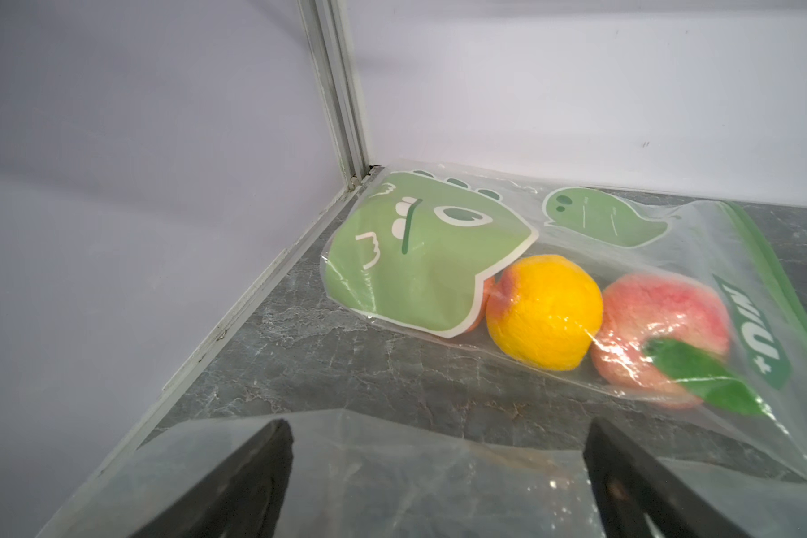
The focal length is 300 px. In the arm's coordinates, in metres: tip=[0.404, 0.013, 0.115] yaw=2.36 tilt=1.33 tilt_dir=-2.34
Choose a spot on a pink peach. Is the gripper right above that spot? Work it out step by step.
Pink peach: at (664, 326)
Spot straight below the gripper: (442, 520)
Offset right in the image ≈ 0.125 m
Offset up in the image ≈ 0.063 m
Image right, in the arm's axes = (cos(yaw), sin(yaw)) = (cos(2.36), sin(2.36)) = (-0.710, 0.704)
Image up, in the arm's axes = (-sin(yaw), cos(yaw)) = (-0.704, -0.710)
Move = offset right × image right + offset up × image up = 0.125 × (-0.710, 0.704) + 0.063 × (-0.704, -0.710) = (-0.133, 0.043) m
New position = tip + move = (0.404, 0.013) + (-0.133, 0.043) = (0.271, 0.056) m
Length of the move = √((-0.133)² + 0.043²) = 0.140 m
Lined up (within 0.02 m)? 0.140 ≥ 0.02, so no
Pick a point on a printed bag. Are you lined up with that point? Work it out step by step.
Printed bag: at (418, 261)
Spot straight below the gripper: (442, 520)
Offset right in the image ≈ -0.012 m
Offset up in the image ≈ 0.125 m
Image right, in the arm's axes = (cos(yaw), sin(yaw)) = (cos(2.36), sin(2.36)) = (-0.710, 0.704)
Image up, in the arm's axes = (-sin(yaw), cos(yaw)) = (-0.704, -0.710)
Move = offset right × image right + offset up × image up = -0.012 × (-0.710, 0.704) + 0.125 × (-0.704, -0.710) = (-0.079, -0.097) m
New position = tip + move = (0.404, 0.013) + (-0.079, -0.097) = (0.325, -0.084) m
Length of the move = √((-0.079)² + (-0.097)²) = 0.125 m
Lined up (within 0.02 m)? 0.125 ≥ 0.02, so no
